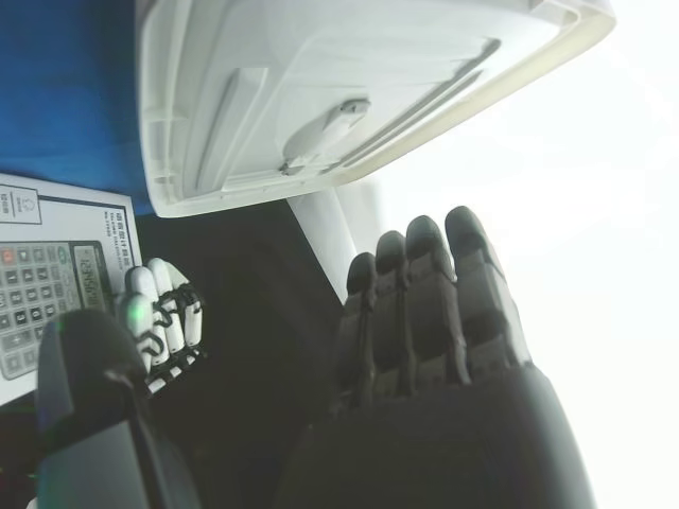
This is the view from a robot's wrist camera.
If I'm looking through this camera, how far away is the surface at (312, 244)?

Looks like 50.6 centimeters.

